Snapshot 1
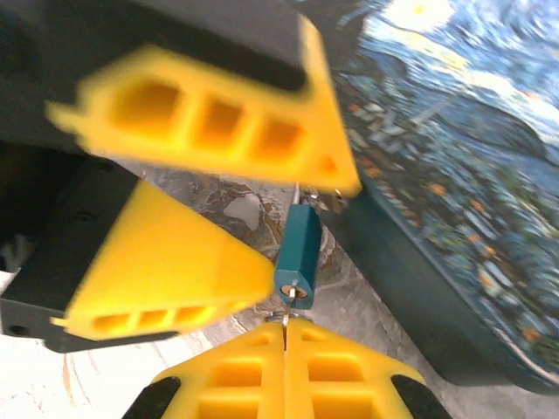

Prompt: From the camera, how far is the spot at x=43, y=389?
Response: 15.3cm

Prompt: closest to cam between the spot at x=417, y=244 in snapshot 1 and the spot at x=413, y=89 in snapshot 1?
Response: the spot at x=417, y=244 in snapshot 1

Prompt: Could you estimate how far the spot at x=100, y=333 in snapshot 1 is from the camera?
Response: 9.6cm

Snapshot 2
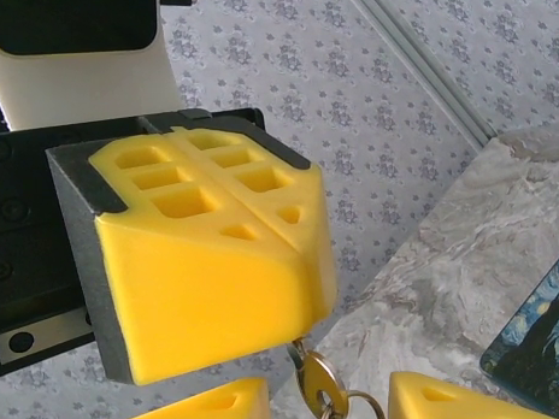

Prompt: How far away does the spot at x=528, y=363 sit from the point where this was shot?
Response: 31.8cm

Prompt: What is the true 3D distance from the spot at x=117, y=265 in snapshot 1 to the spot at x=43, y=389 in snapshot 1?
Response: 10.2cm

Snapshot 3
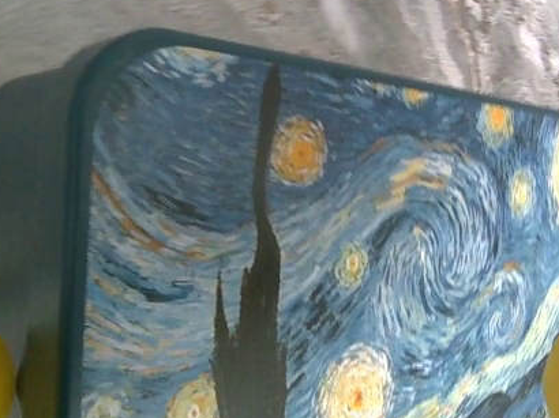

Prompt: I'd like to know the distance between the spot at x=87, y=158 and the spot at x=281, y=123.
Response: 3.6cm

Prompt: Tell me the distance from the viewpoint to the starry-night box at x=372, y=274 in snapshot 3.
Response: 11.8cm

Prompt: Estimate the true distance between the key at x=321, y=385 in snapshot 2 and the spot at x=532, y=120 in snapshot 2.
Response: 82.1cm

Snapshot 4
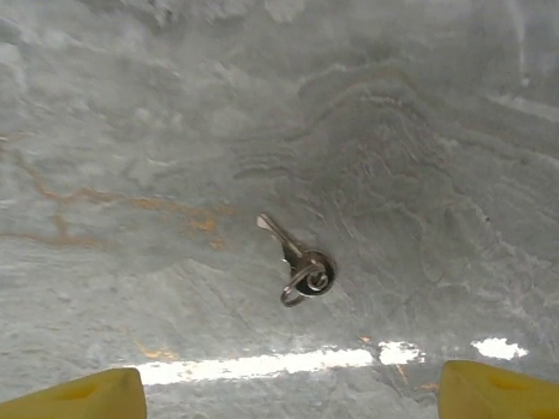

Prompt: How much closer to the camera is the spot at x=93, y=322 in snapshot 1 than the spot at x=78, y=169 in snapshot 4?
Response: 6.0cm

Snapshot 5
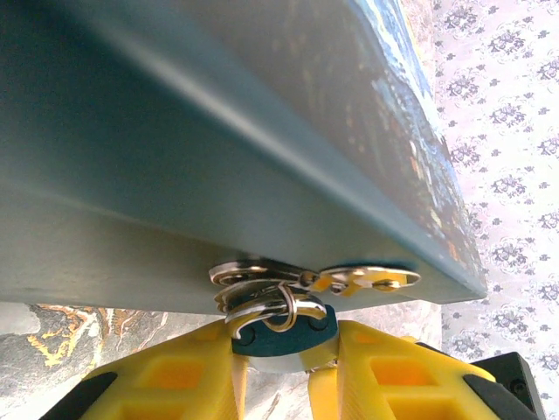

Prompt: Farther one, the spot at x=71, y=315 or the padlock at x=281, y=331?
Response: the spot at x=71, y=315

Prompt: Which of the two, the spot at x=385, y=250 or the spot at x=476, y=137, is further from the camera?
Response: the spot at x=476, y=137

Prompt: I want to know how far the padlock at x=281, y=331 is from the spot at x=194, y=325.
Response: 9.0cm

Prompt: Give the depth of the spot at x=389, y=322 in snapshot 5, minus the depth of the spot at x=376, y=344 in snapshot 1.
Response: 22.1cm

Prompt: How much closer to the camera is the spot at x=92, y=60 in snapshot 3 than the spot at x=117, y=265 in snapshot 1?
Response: 2.0cm

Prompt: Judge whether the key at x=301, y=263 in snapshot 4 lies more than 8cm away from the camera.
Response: yes

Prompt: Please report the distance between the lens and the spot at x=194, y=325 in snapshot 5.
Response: 14.9cm

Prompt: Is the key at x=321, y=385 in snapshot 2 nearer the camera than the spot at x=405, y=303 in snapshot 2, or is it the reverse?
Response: the key at x=321, y=385 in snapshot 2

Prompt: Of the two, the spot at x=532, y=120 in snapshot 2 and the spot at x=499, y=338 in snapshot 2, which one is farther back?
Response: the spot at x=532, y=120 in snapshot 2

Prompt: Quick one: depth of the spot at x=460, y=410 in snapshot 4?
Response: 8.3cm

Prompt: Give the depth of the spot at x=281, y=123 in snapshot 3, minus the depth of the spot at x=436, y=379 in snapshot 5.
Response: 3.7cm

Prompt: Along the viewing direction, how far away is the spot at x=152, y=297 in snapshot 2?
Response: 8.5cm

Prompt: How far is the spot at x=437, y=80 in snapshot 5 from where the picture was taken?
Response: 61.3cm

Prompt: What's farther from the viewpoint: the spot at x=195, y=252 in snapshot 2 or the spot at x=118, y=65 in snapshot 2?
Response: the spot at x=118, y=65 in snapshot 2

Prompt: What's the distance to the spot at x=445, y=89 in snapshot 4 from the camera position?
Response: 12.9cm

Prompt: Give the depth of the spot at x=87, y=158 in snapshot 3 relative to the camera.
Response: 8.0cm

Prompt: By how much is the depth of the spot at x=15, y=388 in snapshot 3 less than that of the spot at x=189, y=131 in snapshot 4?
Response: 4.6cm

